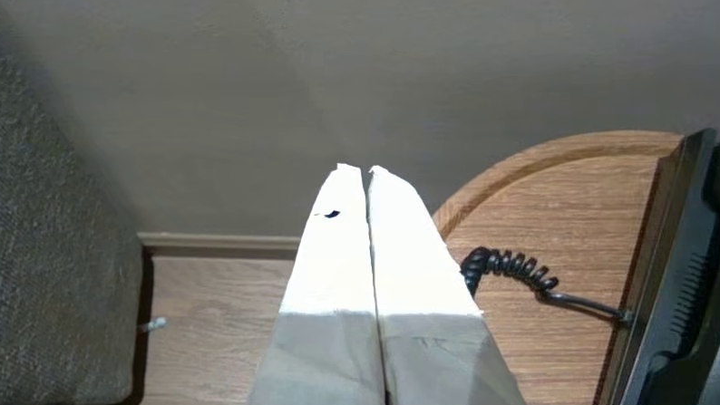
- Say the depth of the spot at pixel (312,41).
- It's roughly 0.485 m from the lens.
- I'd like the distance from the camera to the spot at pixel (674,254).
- That's 0.364 m.
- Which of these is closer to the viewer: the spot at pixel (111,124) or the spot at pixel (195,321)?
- That would be the spot at pixel (111,124).
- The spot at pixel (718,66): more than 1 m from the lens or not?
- No.
